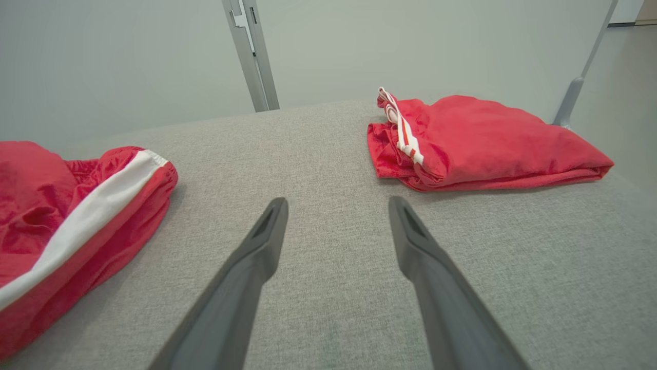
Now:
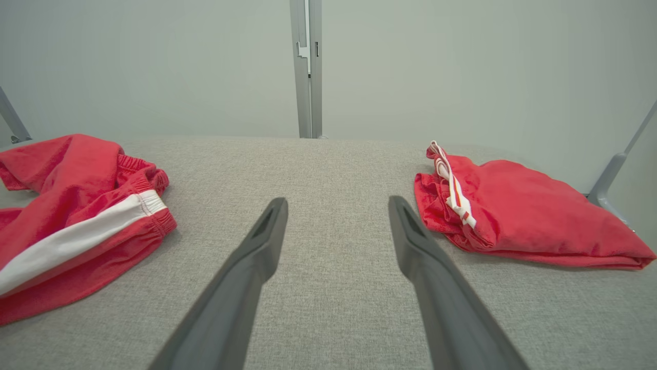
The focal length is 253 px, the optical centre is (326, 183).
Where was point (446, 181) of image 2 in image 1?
[396, 124]
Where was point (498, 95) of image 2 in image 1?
[450, 37]
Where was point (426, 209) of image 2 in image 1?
[378, 158]
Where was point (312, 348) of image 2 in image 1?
[267, 321]
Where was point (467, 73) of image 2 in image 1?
[416, 18]
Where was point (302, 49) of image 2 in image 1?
[237, 18]
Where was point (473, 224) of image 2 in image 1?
[421, 160]
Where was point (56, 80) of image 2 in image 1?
out of view
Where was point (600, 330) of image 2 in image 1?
[565, 244]
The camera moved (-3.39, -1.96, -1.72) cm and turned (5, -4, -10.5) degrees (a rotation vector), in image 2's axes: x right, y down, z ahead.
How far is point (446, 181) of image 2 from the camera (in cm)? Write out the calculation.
Match in image 1: (396, 124)
Lens distortion: small
Corrected for the turn = (396, 124) rotated by (-5, 4, 10.5) degrees = (422, 161)
Parallax in x = 422 - 446 = -24 px
Pixels from centre = 422 - 326 = 96 px
Depth = (focal length · move right - pixels from centre · move ahead) / parallax = (253 · (-3.39) - 96 · (-1.72)) / (-24) = (-857.67 - (-165.12)) / (-24) = -692.55 / (-24) = 28.9 cm
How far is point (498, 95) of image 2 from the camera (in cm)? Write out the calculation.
Match in image 1: (450, 37)
Lens distortion: small
Corrected for the turn = (450, 37) rotated by (-5, 4, 10.5) degrees = (490, 86)
Parallax in y = 86 - 95 = -9 px, too small to triangulate
Depth ≈ 69.7 cm
